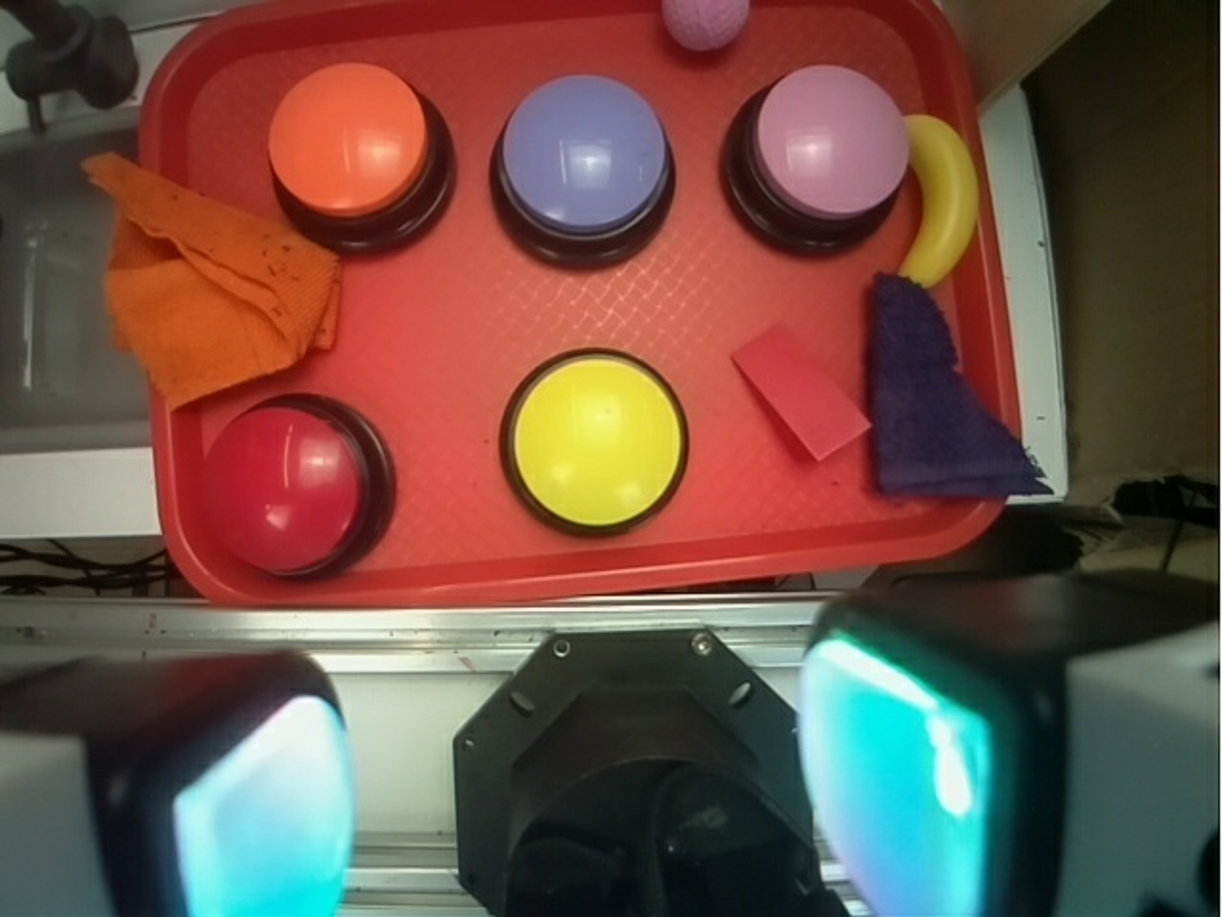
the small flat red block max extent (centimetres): 6.6
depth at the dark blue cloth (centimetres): 28.9
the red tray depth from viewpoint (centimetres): 30.9
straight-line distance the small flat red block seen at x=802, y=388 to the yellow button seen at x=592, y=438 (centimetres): 10.4
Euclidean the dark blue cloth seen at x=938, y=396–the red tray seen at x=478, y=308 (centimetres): 22.3
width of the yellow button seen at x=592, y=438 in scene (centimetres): 8.2
